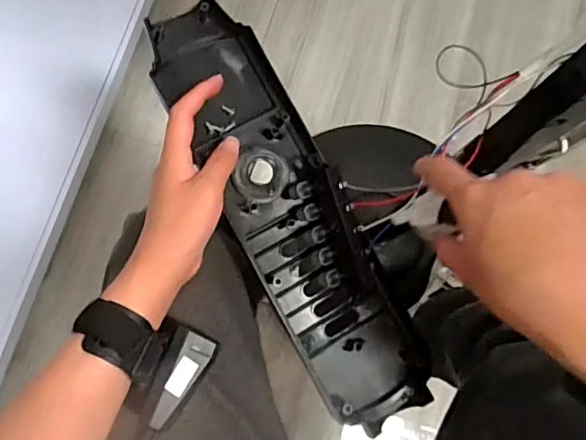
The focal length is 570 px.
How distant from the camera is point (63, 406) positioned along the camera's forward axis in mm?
326

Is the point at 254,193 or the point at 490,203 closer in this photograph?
the point at 490,203

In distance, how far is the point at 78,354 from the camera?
0.344 meters

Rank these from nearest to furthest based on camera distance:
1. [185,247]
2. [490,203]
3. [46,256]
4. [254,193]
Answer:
[490,203]
[185,247]
[254,193]
[46,256]

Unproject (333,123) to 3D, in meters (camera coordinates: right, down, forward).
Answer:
(0.071, -0.179, 1.055)

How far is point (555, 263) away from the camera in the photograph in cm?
29.4

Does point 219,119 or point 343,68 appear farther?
point 343,68

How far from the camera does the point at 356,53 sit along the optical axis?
1085 mm

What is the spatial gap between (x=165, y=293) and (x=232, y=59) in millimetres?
198

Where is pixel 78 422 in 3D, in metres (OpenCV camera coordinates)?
(-0.129, 0.121, 0.330)

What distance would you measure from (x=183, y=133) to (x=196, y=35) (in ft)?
0.330

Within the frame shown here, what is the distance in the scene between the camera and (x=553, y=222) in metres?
0.303

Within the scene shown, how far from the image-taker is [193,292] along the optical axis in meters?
0.427

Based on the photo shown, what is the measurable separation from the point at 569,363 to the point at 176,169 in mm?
257

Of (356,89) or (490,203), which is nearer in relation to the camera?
(490,203)

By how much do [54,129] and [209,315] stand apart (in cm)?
54.7

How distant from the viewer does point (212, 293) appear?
0.433 m

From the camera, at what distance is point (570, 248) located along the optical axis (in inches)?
11.79

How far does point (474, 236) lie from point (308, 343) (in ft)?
0.593

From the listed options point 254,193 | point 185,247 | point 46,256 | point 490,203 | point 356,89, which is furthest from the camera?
point 356,89

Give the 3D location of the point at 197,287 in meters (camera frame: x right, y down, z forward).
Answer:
(-0.074, 0.051, 0.429)

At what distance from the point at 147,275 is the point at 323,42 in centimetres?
82.3

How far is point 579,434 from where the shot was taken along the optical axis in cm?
42.0
